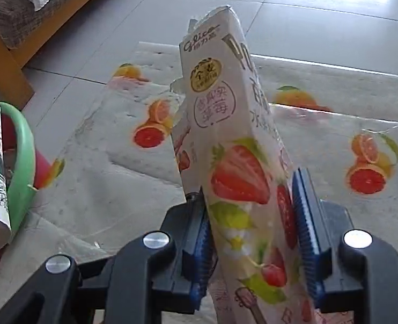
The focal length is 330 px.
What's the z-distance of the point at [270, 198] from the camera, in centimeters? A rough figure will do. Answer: Somewhere near 10 cm.
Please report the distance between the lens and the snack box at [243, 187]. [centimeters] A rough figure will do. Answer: 10 cm.
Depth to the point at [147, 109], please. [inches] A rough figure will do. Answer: The depth is 16 in.
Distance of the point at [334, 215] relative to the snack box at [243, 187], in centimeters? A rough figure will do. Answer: Around 3 cm.
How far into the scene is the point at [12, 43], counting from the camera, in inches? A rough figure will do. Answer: 40 in, roughly.
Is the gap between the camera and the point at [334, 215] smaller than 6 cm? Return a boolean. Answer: False
